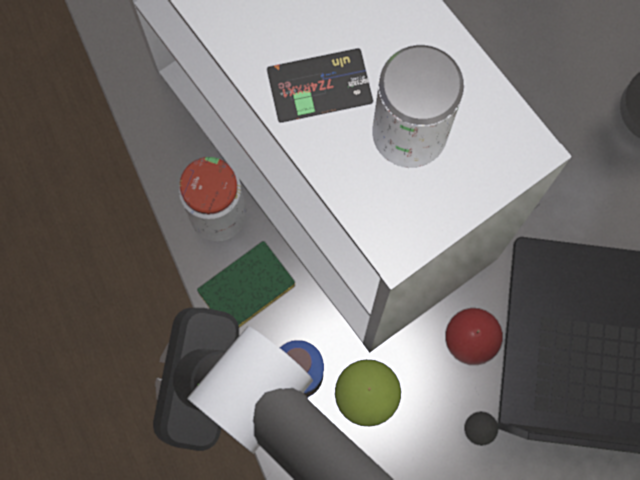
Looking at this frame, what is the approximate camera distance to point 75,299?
2.358 m

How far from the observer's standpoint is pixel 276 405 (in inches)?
30.26

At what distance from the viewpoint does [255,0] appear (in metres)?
1.033

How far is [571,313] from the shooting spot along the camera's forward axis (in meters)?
1.381

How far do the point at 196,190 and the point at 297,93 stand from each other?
30.6 cm

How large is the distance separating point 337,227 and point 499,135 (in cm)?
24.7

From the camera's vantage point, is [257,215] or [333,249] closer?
[333,249]

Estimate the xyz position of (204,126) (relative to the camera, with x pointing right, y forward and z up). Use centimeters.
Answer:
(-14.3, 143.1, 14.0)

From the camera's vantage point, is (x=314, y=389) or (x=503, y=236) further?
(x=314, y=389)

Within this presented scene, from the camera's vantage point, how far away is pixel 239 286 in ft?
4.511

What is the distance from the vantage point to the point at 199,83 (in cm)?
122.9

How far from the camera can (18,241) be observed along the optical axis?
93.92 inches

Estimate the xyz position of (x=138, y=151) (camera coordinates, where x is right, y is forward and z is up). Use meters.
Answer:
(-0.226, 1.439, 0.110)

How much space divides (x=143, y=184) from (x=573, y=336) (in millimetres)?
554

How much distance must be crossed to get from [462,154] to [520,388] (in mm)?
452

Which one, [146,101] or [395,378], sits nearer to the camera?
[395,378]

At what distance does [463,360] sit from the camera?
4.394ft
